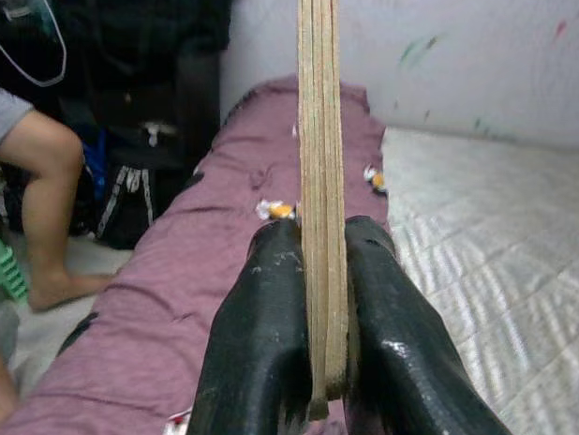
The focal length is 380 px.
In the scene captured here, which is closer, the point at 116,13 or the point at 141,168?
the point at 116,13

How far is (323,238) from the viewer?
7.4cm

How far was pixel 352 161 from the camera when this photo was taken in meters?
1.03

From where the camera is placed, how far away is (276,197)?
0.86 m

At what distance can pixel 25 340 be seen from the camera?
0.97 metres

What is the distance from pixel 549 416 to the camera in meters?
0.49

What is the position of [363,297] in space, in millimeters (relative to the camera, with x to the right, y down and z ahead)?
(13, 14, 65)

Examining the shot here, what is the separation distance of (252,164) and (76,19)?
0.61m

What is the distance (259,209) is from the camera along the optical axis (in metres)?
0.82

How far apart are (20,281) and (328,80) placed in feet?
4.03

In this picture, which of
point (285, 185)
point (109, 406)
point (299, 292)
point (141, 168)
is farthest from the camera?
point (141, 168)

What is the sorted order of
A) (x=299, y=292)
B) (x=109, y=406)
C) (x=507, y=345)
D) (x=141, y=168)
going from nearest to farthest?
1. (x=299, y=292)
2. (x=109, y=406)
3. (x=507, y=345)
4. (x=141, y=168)

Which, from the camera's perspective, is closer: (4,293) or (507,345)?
(507,345)

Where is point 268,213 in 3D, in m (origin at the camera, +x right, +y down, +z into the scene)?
(-0.045, -0.009, 0.809)

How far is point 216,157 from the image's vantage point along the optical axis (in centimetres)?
101.6

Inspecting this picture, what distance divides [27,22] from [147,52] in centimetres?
34.3

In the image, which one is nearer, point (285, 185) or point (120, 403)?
point (120, 403)

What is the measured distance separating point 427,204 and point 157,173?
794 millimetres

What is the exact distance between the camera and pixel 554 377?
54.6cm

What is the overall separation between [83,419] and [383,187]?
76.9cm

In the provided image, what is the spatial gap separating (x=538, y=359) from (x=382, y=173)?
60.7 cm

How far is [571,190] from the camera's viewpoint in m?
1.08

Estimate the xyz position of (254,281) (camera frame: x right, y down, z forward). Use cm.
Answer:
(-0.6, 1.1, 6.9)
